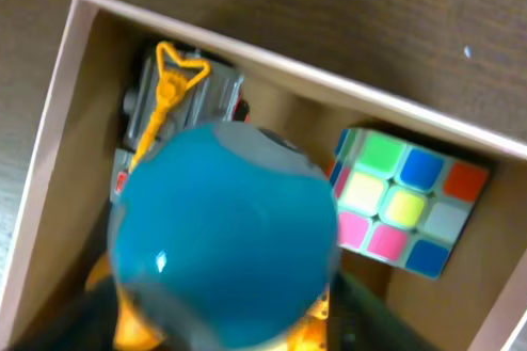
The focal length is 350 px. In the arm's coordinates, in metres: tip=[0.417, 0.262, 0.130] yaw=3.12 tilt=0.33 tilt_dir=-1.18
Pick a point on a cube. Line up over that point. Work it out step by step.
Cube: pixel (406, 189)
Where the gripper would land: (214, 293)
Gap right in the image: about 0.078 m
Gap up in the image: about 0.017 m
Image right, in the arm's axes = (cos(yaw), sin(yaw)) = (cos(3.12), sin(3.12)) = (-1.000, 0.022)
Image up, in the arm's axes = (-sin(yaw), cos(yaw)) = (-0.022, -1.000)
Move = gap right * image right + gap up * image up = 0.078 * (-1.000, 0.022) + 0.017 * (-0.022, -1.000) = (-0.078, -0.015) m
Target = tip + move = (0.417, 0.262) + (-0.078, -0.015) = (0.339, 0.247) m
Distance to move = sqrt((-0.078)^2 + (-0.015)^2) = 0.079 m
Already lined up (within 0.02 m)? 0.079 >= 0.02, so no
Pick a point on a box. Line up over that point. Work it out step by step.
Box: pixel (466, 309)
Where the gripper would land: (214, 293)
Gap right in the image: about 0.095 m
Gap up in the image: about -0.028 m
Image right, in the arm's axes = (cos(yaw), sin(yaw)) = (cos(3.12), sin(3.12)) = (-1.000, 0.022)
Image up, in the arm's axes = (-sin(yaw), cos(yaw)) = (-0.022, -1.000)
Move = gap right * image right + gap up * image up = 0.095 * (-1.000, 0.022) + (-0.028) * (-0.022, -1.000) = (-0.094, 0.030) m
Target = tip + move = (0.417, 0.262) + (-0.094, 0.030) = (0.323, 0.292) m
Distance to move = sqrt((-0.094)^2 + 0.030^2) = 0.099 m
Already lined up (within 0.02 m)? 0.099 >= 0.02, so no
